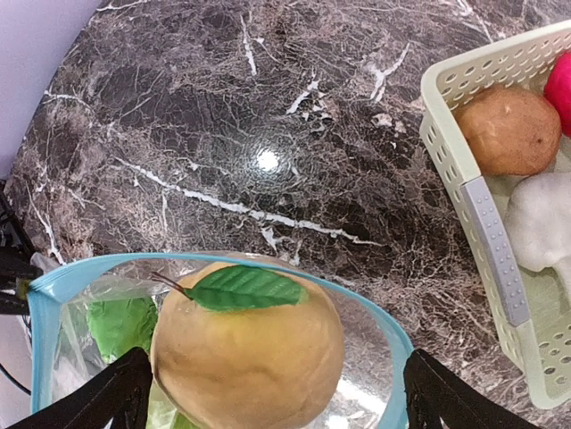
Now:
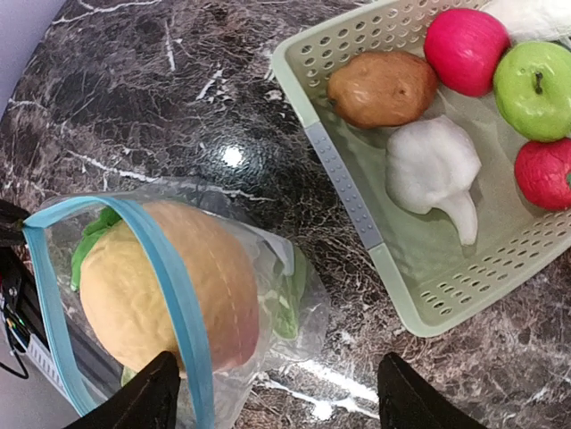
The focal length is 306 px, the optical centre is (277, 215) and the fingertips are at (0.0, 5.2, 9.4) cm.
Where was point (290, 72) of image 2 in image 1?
[446, 108]
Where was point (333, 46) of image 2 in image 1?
[472, 77]
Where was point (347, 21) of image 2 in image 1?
[496, 53]
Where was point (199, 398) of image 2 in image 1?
out of view
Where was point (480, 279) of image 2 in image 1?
out of view
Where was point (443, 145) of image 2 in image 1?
[568, 203]
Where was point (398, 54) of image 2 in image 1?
[534, 96]
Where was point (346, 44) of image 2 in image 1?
[483, 75]
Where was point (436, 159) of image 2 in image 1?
[559, 218]
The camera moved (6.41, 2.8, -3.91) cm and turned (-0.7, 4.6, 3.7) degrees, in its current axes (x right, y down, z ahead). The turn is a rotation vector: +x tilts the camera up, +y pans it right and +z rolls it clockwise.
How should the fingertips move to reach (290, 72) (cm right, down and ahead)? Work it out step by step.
Same point in image 1: (446, 108)
Lens distortion: too large to triangulate
Depth by eye ≈ 18.0 cm
Right of the camera ≈ 0.8 cm
Down from the camera ≈ -9.0 cm
Offset = (right, down, depth) - fingertips = (0.8, -9.0, 18.0) - (0.0, 5.2, 9.4) = (0.8, -14.2, 8.6) cm
Between the fingers? no
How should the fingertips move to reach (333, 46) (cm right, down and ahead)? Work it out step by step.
Same point in image 1: (472, 77)
Lens distortion: too large to triangulate
Depth by eye ≈ 20.0 cm
Right of the camera ≈ 4.1 cm
Down from the camera ≈ -12.4 cm
Offset = (right, down, depth) - fingertips = (4.1, -12.4, 20.0) - (0.0, 5.2, 9.4) = (4.1, -17.6, 10.6) cm
Between the fingers? no
